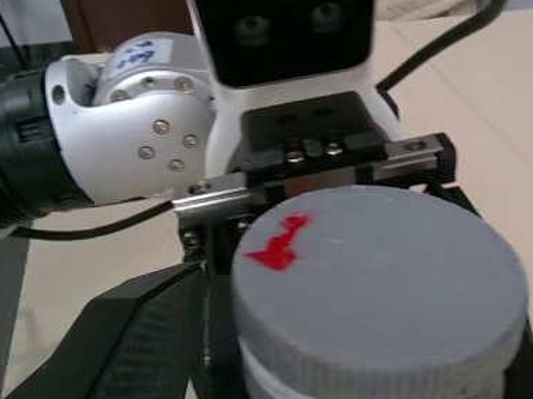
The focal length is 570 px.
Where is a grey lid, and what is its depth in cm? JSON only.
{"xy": [398, 308], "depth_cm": 8.6}
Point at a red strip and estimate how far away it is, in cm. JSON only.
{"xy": [278, 254], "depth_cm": 9.6}
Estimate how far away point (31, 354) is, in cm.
32.3
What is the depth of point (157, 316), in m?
0.08
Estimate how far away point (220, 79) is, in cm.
14.9
